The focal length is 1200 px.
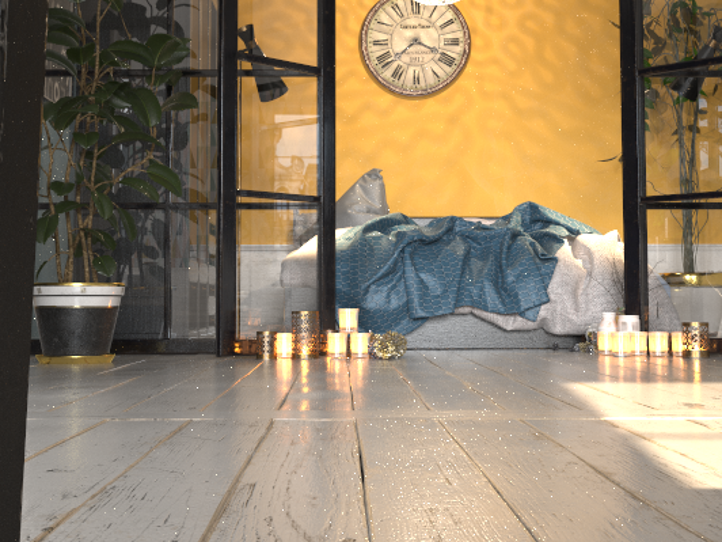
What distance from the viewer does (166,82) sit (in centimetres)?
509

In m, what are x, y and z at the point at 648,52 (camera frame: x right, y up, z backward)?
(1.24, 0.94, -5.15)

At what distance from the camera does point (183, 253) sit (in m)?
5.17

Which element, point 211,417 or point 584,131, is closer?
point 211,417

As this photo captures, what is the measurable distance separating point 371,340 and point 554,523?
143 inches

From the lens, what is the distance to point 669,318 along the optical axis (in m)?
5.06

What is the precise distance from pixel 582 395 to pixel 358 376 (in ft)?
2.96

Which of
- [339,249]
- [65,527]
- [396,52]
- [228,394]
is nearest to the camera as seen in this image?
[65,527]

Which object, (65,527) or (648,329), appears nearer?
(65,527)

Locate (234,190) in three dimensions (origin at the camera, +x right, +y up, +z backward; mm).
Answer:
(-504, 319, -4756)

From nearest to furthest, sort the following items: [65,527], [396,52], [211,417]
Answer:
[65,527] → [211,417] → [396,52]

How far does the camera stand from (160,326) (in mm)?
5154

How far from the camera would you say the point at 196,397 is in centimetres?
288

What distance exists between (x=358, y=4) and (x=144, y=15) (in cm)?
292

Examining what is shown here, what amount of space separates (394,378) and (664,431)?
5.01 feet

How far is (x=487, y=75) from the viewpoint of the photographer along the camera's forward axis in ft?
25.9

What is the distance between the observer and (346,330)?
15.7 feet

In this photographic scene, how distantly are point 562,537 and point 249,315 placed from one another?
12.2ft

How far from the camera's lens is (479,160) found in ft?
25.8

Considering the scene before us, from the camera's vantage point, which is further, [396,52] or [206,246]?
[396,52]

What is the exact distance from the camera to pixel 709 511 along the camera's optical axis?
1303 mm

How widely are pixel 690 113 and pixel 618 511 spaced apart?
156 inches

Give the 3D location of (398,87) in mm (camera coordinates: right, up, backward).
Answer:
(245, 1203, -7830)
